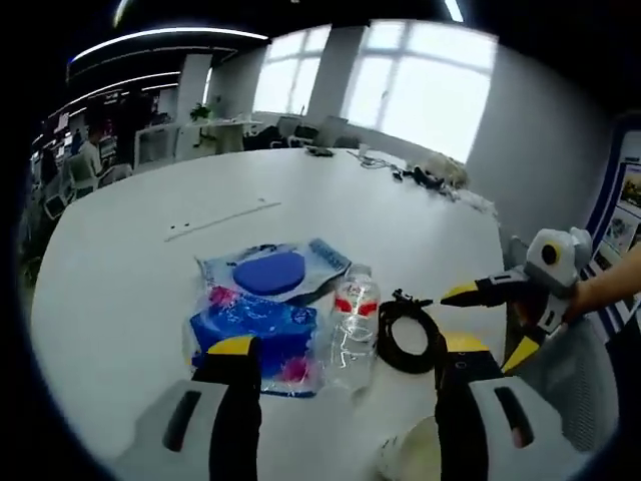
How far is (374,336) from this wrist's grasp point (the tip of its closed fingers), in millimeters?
91

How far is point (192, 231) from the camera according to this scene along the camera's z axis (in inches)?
13.12

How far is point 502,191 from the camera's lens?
1694 mm

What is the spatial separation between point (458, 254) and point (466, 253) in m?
0.041

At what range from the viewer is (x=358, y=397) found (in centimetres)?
18.0

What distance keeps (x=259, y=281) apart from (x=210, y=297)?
80 mm

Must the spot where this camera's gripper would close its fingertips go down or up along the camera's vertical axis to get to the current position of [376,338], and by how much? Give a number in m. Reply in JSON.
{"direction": "down", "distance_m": 0.042}

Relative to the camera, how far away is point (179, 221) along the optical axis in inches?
13.64

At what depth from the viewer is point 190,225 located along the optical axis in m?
0.345

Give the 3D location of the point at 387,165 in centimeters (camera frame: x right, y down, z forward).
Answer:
(28.0, -50.2, 122.4)

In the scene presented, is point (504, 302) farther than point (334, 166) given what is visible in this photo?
No

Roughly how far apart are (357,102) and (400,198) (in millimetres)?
2318

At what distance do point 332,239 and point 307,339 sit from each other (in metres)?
0.248

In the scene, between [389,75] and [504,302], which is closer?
[504,302]

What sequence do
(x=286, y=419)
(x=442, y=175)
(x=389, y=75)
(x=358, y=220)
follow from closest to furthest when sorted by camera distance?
1. (x=286, y=419)
2. (x=358, y=220)
3. (x=442, y=175)
4. (x=389, y=75)

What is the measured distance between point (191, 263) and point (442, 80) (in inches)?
106.24

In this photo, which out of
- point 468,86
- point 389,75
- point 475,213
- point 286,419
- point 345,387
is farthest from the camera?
point 389,75

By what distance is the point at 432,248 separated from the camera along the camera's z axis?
483 millimetres

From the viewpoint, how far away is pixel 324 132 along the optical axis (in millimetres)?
2037

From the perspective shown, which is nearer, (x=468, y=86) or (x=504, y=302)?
(x=504, y=302)

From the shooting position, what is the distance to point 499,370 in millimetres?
57

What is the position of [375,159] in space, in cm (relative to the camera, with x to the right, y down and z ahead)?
(21.2, -55.6, 126.1)

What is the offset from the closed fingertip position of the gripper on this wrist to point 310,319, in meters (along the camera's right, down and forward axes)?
(-0.029, 0.023, 0.084)

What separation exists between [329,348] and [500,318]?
35.4cm

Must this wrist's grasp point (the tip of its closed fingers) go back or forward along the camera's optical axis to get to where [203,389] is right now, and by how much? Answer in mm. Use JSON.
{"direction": "back", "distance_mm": 73}

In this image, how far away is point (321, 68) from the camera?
2.304 m

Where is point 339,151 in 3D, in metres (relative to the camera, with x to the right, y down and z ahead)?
(-0.018, -0.624, 1.293)
